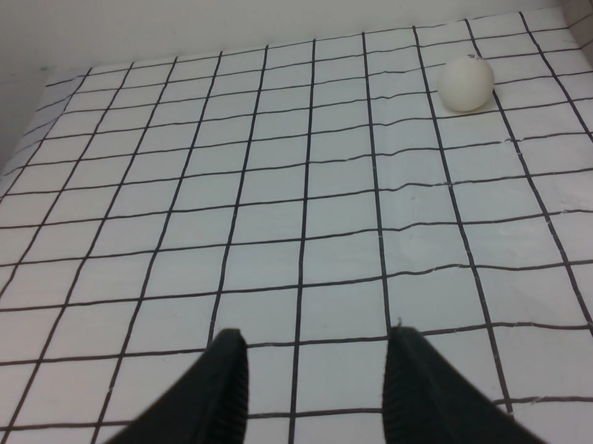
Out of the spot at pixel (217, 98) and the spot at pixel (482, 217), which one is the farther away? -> spot at pixel (217, 98)
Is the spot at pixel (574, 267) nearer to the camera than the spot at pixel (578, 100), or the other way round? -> spot at pixel (574, 267)
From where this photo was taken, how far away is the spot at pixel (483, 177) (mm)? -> 348
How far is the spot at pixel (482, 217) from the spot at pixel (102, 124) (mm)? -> 311
